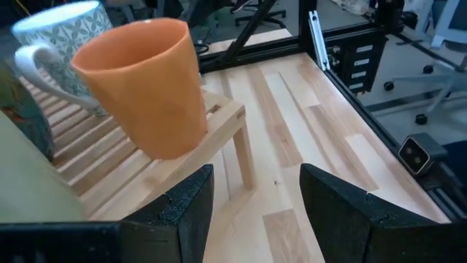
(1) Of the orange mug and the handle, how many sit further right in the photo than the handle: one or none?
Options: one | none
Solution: one
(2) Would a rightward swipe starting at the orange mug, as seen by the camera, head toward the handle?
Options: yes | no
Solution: no
